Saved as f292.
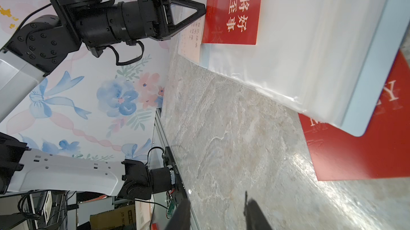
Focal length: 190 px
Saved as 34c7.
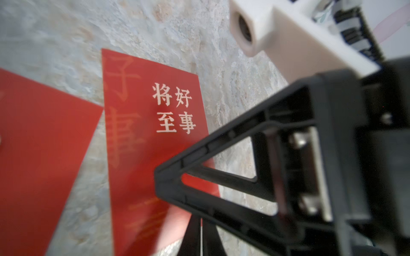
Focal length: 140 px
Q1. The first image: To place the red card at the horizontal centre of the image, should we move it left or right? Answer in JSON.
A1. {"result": "left"}

